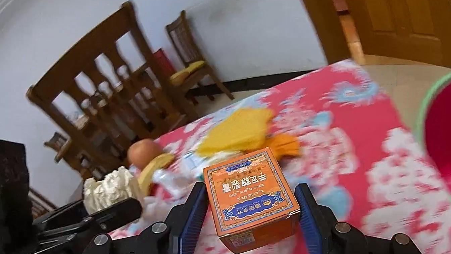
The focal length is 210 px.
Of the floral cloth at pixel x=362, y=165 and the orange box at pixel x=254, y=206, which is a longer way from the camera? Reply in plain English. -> Of the floral cloth at pixel x=362, y=165 and the orange box at pixel x=254, y=206, the camera is farther from the floral cloth.
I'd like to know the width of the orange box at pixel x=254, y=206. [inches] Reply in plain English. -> A grasp on the orange box at pixel x=254, y=206 requires a jaw opening of about 1.7 inches.
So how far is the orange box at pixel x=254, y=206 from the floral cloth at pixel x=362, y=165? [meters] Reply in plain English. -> Going straight from the orange box at pixel x=254, y=206 to the floral cloth at pixel x=362, y=165 covers 0.141 meters.
